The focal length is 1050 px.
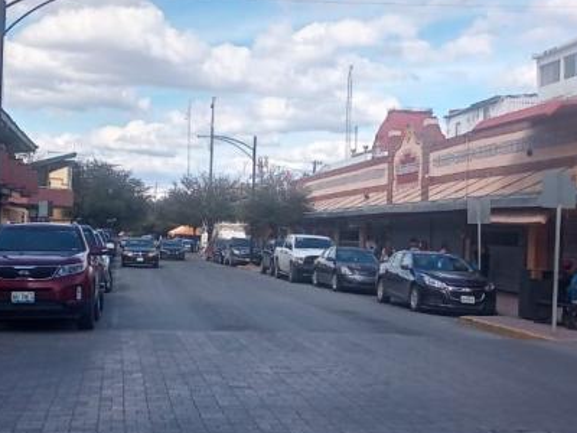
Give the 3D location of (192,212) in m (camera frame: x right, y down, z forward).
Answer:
(-7.15, -0.27, 78.15)

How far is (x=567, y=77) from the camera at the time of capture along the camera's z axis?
6892 cm

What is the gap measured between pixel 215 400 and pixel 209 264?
4460cm

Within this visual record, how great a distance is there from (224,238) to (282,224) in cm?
321

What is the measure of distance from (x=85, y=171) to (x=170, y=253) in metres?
18.6

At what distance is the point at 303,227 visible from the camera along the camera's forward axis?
6160cm

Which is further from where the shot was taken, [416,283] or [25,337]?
[416,283]

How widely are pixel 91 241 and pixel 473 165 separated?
20.2 m

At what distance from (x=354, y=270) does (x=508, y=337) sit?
507 inches

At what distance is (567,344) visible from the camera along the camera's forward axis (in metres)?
18.3

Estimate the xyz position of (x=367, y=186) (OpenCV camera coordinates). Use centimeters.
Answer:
(379, -143, 5145)

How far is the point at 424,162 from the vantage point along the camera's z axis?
4285 cm

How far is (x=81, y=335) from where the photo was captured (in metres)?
16.5

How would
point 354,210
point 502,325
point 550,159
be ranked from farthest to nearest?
point 354,210 → point 550,159 → point 502,325

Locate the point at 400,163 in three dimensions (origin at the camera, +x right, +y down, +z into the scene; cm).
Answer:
(485, -229, 4635)

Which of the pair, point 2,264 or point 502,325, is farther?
point 502,325

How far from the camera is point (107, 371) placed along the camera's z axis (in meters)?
12.4

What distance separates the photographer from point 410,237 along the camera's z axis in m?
44.5

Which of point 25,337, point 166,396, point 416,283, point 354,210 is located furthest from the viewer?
point 354,210

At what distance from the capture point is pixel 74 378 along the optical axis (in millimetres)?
11777

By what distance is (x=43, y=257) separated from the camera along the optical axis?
55.3 ft

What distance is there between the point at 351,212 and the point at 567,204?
1042 inches

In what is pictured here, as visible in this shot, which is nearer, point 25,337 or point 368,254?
point 25,337
